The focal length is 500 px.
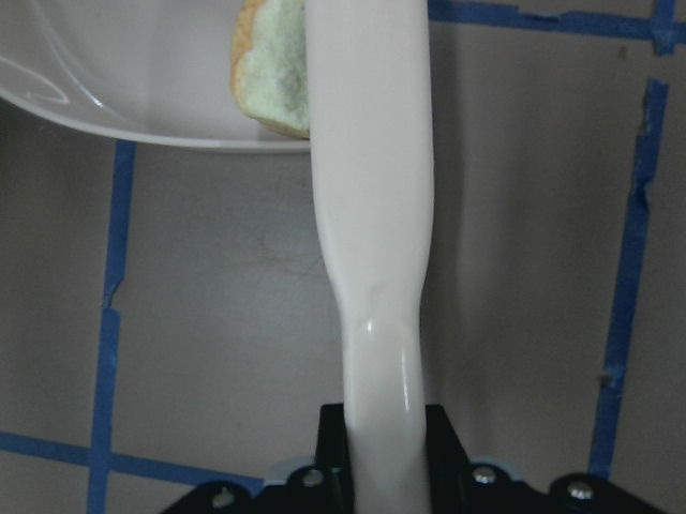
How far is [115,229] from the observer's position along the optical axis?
25.3 cm

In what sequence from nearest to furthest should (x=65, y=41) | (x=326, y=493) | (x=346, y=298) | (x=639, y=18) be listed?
1. (x=326, y=493)
2. (x=346, y=298)
3. (x=639, y=18)
4. (x=65, y=41)

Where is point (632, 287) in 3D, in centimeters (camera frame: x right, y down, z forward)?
(12.8, 1.4, 22.1)

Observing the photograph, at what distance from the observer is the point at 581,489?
0.104m

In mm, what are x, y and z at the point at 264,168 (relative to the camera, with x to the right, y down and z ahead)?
(-39, -42, 239)

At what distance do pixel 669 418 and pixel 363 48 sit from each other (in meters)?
0.207

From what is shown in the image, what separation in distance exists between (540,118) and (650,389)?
0.430 feet

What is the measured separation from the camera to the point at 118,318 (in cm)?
25.7

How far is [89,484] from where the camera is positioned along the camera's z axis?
0.876ft

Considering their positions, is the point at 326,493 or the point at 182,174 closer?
the point at 326,493

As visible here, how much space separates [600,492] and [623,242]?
147mm

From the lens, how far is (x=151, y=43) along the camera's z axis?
0.795 ft

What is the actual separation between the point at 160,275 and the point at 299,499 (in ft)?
0.568

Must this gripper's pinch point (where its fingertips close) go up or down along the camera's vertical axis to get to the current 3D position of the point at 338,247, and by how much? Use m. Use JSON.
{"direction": "up", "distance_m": 0.060}

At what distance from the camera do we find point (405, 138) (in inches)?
6.18

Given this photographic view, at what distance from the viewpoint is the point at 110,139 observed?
0.249 meters

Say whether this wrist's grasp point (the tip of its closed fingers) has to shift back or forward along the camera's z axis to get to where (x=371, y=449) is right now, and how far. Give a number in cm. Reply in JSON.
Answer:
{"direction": "back", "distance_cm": 2.4}

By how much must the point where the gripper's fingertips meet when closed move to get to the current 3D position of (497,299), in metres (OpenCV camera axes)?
(0.058, -0.038, 0.068)

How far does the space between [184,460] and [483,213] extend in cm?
19.5

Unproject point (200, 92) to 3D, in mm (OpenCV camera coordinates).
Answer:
(-70, -79, 241)

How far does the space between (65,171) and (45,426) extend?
5.40 inches

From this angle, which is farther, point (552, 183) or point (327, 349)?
point (327, 349)

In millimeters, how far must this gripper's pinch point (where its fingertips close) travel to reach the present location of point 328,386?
86

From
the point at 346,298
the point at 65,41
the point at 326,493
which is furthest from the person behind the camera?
the point at 65,41

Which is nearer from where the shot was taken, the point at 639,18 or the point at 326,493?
the point at 326,493

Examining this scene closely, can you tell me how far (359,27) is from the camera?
158mm

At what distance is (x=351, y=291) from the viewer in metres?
0.143
